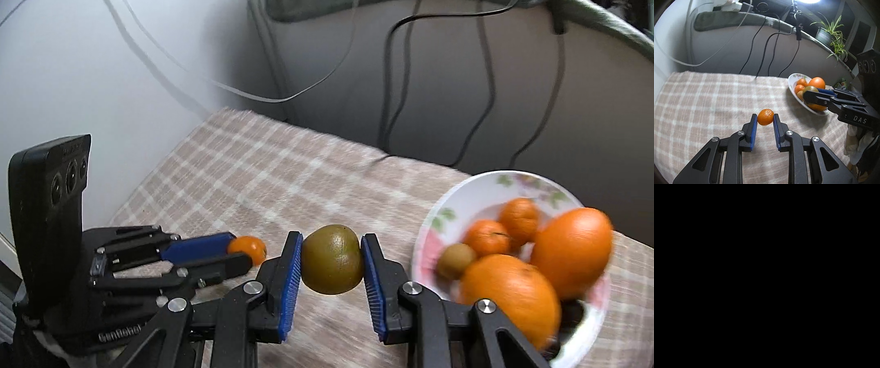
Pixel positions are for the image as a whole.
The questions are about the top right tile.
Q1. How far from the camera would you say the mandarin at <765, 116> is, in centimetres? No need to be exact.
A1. 12cm

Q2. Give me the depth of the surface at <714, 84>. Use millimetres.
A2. 196mm

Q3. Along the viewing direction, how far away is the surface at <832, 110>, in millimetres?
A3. 86mm

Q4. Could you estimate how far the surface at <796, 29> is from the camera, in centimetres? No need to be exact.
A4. 28cm

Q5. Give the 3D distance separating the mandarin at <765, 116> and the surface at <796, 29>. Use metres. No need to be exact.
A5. 0.37m

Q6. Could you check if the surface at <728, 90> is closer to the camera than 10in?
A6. Yes

